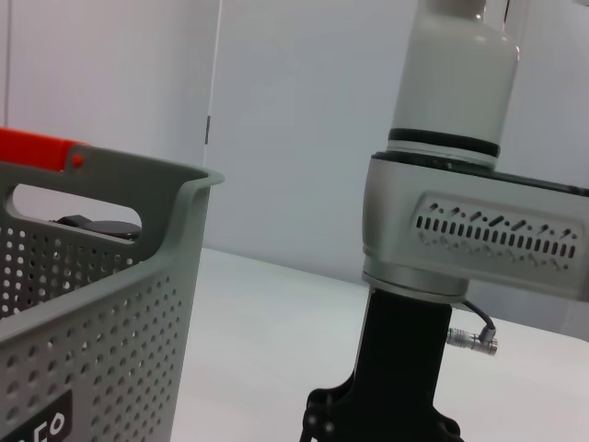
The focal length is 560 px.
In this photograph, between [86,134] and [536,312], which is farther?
[536,312]

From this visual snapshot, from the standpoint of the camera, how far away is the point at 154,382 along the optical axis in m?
0.312

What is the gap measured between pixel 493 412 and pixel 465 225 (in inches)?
12.96

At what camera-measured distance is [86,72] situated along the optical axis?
58.6 centimetres

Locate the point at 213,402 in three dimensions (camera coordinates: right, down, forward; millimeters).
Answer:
(-60, 141, 446)

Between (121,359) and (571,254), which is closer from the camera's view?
(571,254)

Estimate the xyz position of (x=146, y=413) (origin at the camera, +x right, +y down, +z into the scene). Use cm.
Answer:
(-7.8, 10.4, 31.2)

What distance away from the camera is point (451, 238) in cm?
23.6

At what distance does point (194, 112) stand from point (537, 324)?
0.623 metres

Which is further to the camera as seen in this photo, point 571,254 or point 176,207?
point 176,207

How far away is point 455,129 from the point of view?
250 millimetres

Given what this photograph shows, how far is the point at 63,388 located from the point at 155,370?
0.085m

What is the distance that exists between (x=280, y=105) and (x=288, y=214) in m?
0.161

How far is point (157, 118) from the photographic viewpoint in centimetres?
73.0

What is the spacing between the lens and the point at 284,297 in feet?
2.310

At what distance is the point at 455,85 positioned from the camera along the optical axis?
0.817ft

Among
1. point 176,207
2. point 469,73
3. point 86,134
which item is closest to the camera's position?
point 469,73

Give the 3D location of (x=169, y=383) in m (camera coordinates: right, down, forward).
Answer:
(-0.071, 0.095, 0.337)

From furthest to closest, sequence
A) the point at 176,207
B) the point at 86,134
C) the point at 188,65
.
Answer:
1. the point at 188,65
2. the point at 86,134
3. the point at 176,207

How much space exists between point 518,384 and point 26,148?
1.611ft

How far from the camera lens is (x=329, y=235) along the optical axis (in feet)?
2.735

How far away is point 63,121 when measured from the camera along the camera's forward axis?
1.850ft

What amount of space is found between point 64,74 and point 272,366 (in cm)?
34.9
